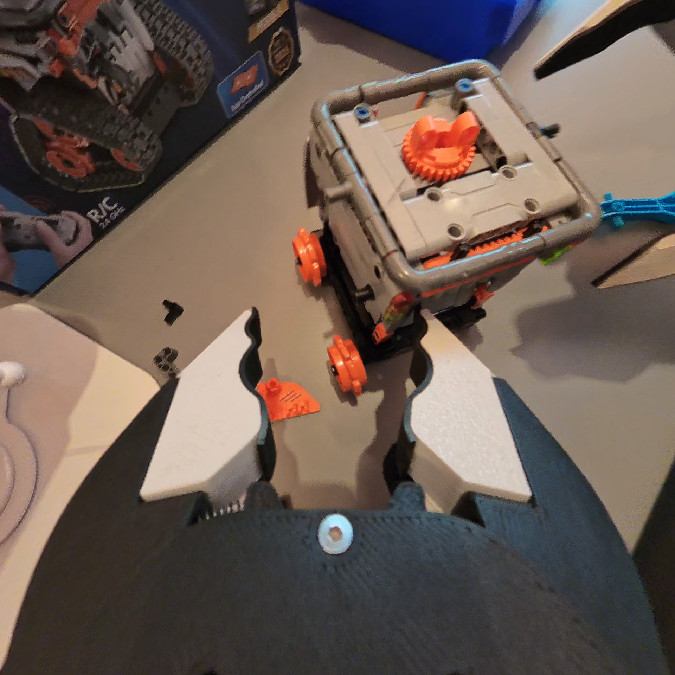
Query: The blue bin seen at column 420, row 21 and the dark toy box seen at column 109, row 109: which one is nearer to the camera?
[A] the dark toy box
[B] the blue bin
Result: A
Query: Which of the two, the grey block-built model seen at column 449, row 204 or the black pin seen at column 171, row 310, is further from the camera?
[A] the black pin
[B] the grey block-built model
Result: A
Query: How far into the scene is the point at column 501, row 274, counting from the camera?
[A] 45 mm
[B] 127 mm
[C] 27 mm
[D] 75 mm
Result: B
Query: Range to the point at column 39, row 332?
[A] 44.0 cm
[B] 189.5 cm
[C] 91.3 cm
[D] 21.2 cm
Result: D
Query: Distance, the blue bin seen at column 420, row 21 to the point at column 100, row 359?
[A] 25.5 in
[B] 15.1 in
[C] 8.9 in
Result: B
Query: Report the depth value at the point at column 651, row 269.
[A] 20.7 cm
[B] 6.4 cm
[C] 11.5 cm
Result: C
